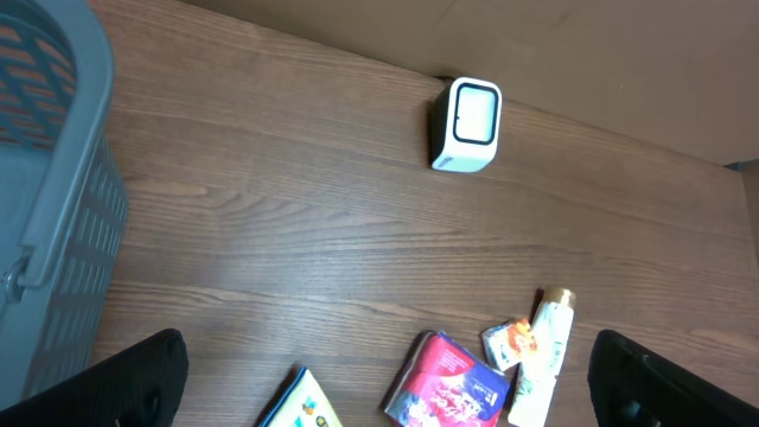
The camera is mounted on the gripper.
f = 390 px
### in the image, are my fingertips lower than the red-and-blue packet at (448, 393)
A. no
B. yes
A.

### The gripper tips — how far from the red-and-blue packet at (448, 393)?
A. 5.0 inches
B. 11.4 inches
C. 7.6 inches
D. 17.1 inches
D.

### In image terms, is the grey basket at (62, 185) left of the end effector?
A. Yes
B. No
A.

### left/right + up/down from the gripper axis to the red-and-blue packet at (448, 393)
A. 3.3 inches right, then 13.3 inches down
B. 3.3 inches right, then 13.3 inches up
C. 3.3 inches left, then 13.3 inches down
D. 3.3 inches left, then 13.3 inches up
A.

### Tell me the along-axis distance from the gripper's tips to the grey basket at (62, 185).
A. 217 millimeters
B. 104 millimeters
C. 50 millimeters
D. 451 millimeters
B.

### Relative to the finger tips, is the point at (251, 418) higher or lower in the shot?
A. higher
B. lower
B.

